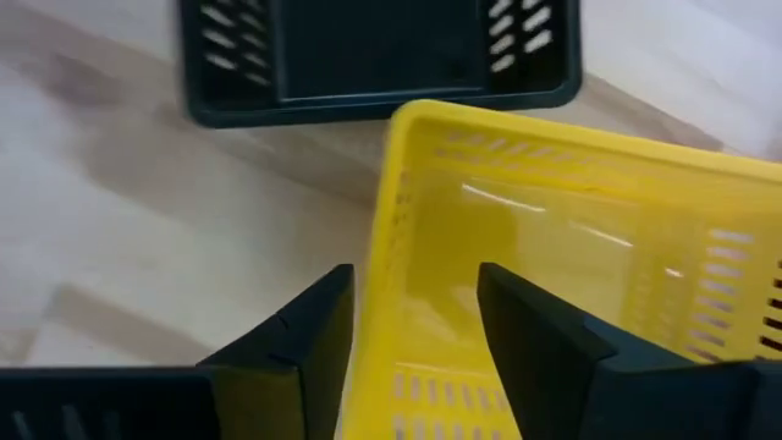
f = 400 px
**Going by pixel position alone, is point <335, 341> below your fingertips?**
Yes

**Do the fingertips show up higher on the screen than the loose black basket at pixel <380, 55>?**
No

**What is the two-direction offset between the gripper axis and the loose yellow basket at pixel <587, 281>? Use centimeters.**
7.9 cm right / 3.3 cm down

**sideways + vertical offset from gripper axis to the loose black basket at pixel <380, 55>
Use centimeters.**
1.4 cm left / 6.2 cm up

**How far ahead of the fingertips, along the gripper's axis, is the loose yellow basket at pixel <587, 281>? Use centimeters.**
Around 6.2 cm

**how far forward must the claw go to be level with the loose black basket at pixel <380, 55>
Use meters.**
Around 0.089 m

